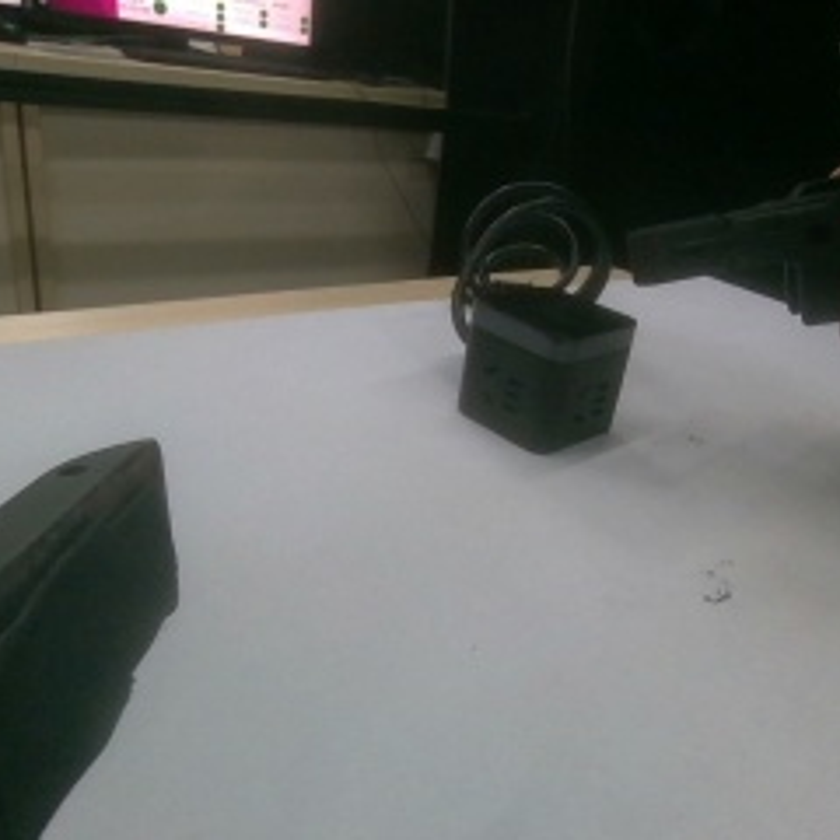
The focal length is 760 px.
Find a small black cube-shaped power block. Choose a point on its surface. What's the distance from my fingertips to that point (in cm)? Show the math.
Where the fingertips would meet: pixel (513, 471), depth ≈ 11.4 cm
Small black cube-shaped power block: pixel (547, 341), depth ≈ 32.3 cm
Forward = object depth - fingertip depth = 32.3 - 11.4 = 20.9 cm
Right of the fingertips ≈ 3.2 cm
Down from the fingertips ≈ -4.1 cm
Distance = √(forward² + right² + down²) = √(20.9² + 3.2² + (-4.1)²) = 21.5 cm
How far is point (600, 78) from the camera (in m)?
1.26
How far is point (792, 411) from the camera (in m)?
0.44
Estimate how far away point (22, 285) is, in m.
1.40
